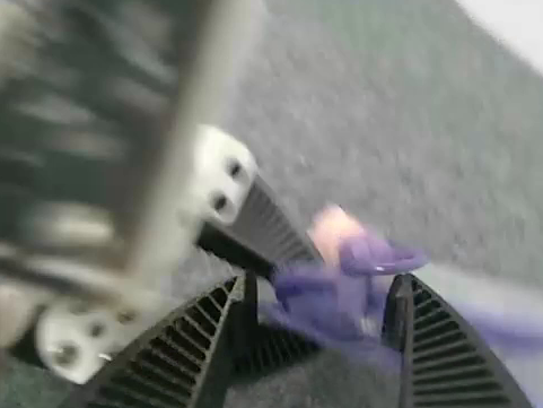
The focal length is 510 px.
Q1. Find the distance between the spot at pixel column 482, row 68 and the camera. In centimetres, please. Number only.
A1. 47.2

Q2. distance camera the spot at pixel column 195, row 393
In centimetres, please. Number only.
A2. 8.7

Q3. Is the spot at pixel column 414, row 301 nearer to the camera than the spot at pixel column 366, row 140, or the other way round?
A3. spot at pixel column 414, row 301

Q4. how far is it the spot at pixel column 482, row 68 to the spot at pixel column 513, row 192
In centimetres, please. Number only.
A4. 14.6

